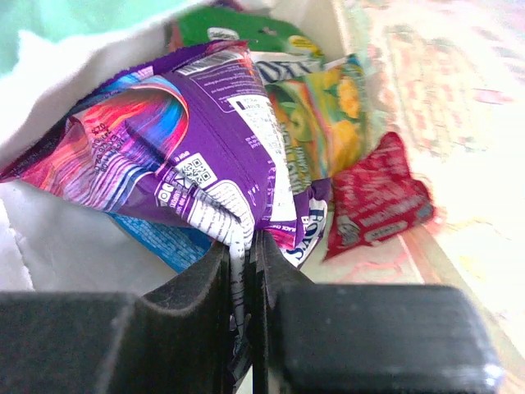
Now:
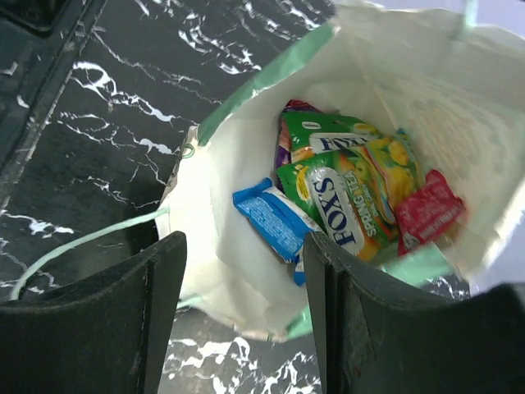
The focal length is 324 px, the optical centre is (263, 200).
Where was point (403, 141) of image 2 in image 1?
[356, 78]
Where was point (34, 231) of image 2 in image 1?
out of view
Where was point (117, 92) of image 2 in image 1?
out of view
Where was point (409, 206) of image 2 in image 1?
[353, 179]
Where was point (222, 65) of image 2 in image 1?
out of view
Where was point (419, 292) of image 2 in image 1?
on the gripper
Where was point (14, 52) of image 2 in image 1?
out of view
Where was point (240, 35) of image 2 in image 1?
out of view
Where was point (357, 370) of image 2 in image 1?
on the gripper
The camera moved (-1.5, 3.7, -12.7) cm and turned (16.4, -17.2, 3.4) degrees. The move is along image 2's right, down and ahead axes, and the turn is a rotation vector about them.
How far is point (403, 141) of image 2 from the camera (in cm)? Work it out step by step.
Same point in image 1: (356, 78)
Lens distortion: small
Corrected for the turn = (356, 78) rotated by (-16.4, 17.2, -3.4) degrees = (458, 159)
Parallax in x = 458 - 403 = 55 px
Pixels from centre = 458 - 263 = 195 px
Depth = (focal length × move right - pixels from centre × move ahead) / parallax = (324 × (-1.5) - 195 × (-12.7)) / 55 = (-486 - (-2476.5)) / 55 = 1990.5 / 55 = 36.2 cm
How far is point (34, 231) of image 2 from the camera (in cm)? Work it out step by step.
Same point in image 1: out of view, so can't triangulate
Depth by eye ≈ 22.0 cm
